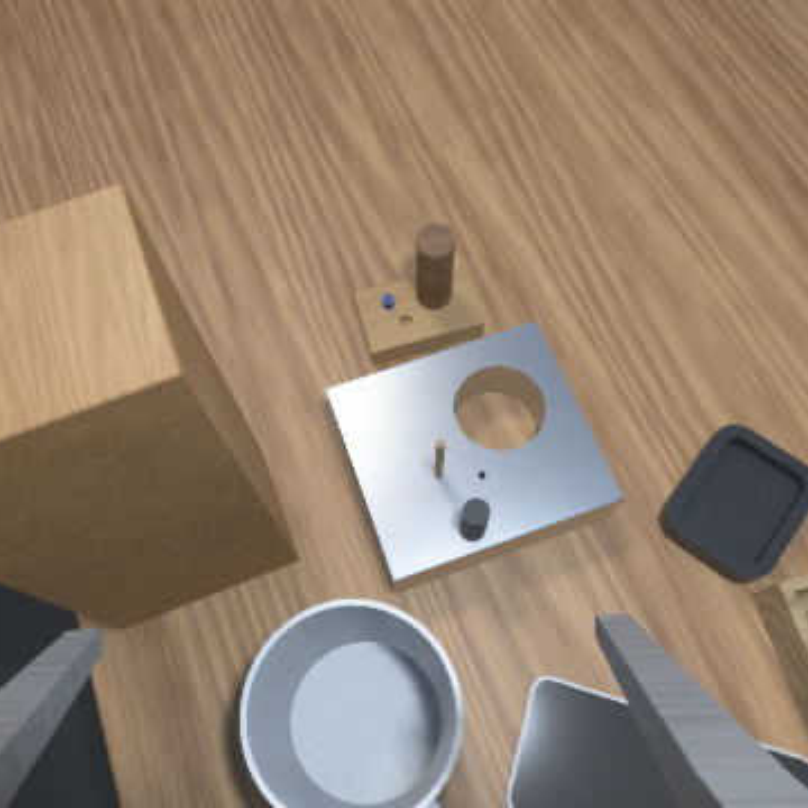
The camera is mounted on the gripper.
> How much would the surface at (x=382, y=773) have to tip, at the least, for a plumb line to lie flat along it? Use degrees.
90°
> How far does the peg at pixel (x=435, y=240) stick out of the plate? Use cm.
6 centimeters
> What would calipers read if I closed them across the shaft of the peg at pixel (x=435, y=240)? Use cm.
2 centimeters
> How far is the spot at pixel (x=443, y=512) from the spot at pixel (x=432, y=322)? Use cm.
13 centimeters
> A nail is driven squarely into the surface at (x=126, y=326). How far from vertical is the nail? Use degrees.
0°
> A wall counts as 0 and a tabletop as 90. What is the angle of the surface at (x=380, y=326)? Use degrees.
90°
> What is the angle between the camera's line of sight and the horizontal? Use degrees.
67°
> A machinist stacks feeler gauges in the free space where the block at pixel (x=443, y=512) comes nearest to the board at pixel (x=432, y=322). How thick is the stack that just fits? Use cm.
2 centimeters
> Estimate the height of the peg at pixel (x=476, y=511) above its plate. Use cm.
4 centimeters
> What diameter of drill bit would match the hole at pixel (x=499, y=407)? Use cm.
5 centimeters
